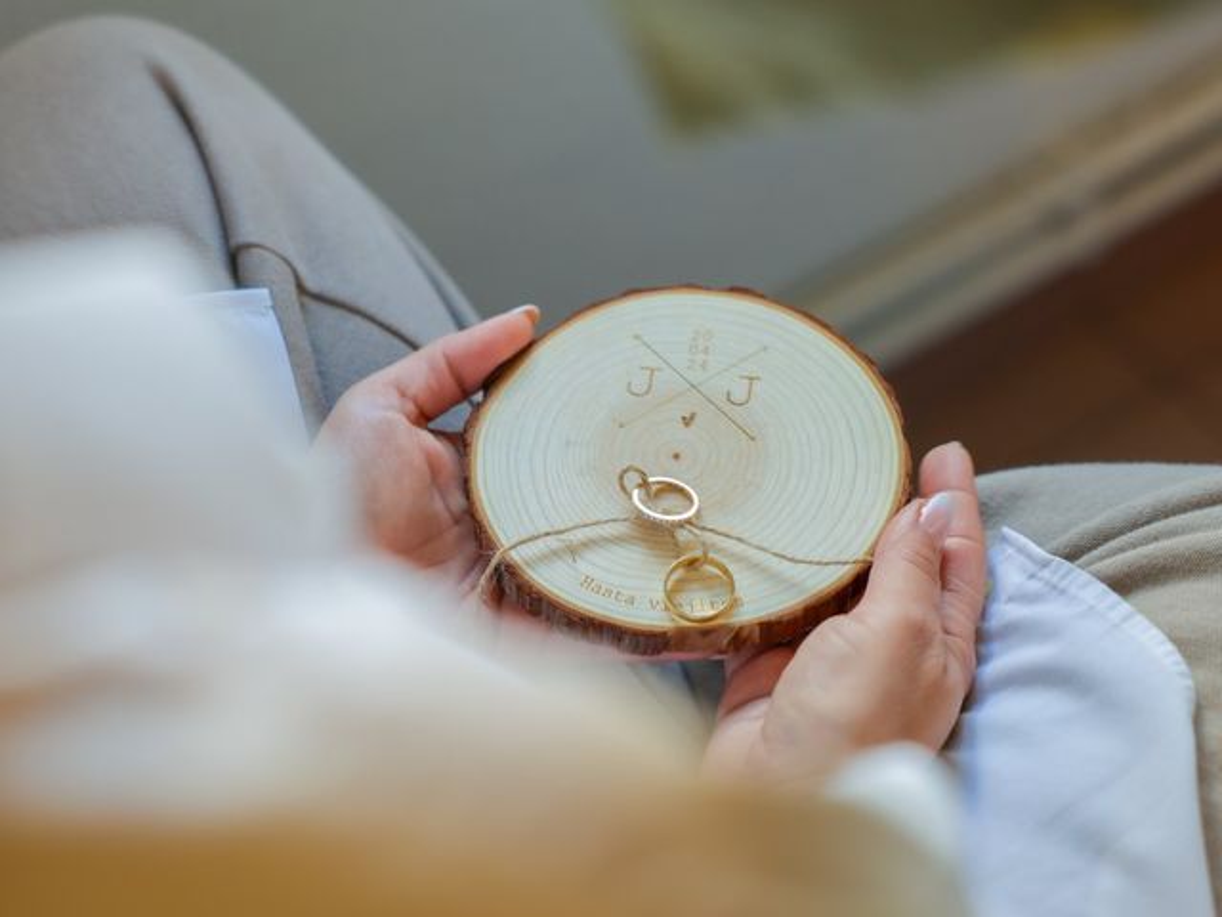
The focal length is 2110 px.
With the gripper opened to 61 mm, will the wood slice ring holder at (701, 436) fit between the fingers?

No.

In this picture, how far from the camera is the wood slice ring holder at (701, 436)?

Approx. 609 mm.

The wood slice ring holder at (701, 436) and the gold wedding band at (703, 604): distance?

Approx. 57 mm.

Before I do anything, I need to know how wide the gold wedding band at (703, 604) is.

Approx. 20 mm.

